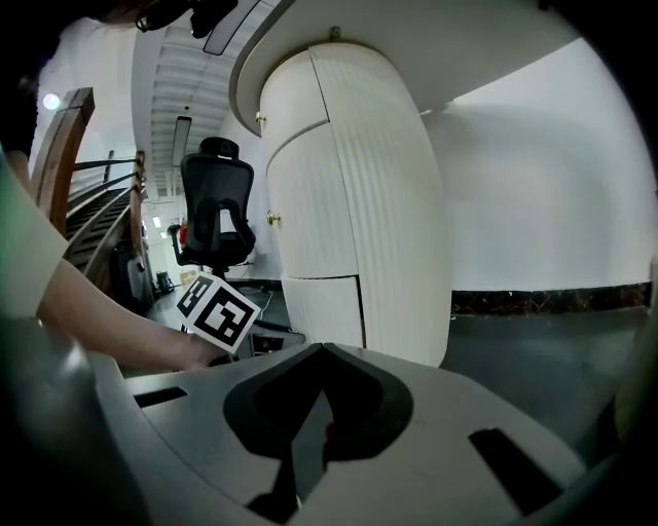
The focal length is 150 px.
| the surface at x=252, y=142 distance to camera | 45 inches |
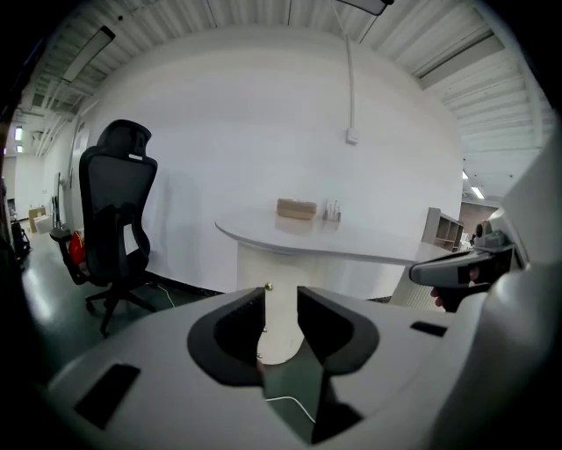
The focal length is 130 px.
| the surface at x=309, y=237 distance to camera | 15 inches |
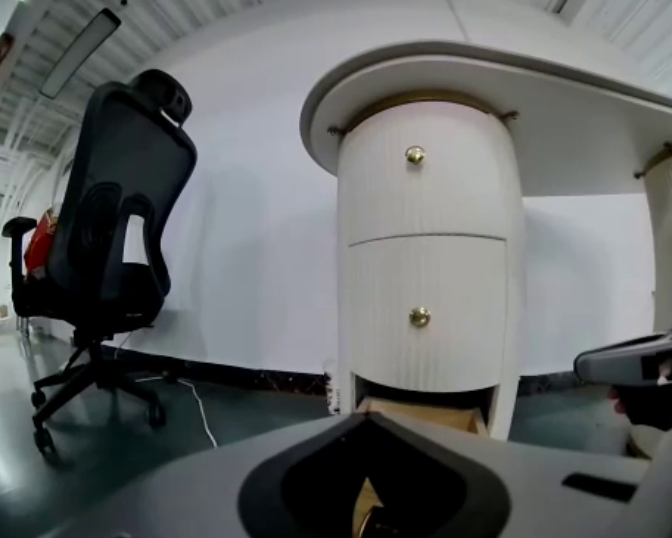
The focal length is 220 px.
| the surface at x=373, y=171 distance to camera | 13 inches |
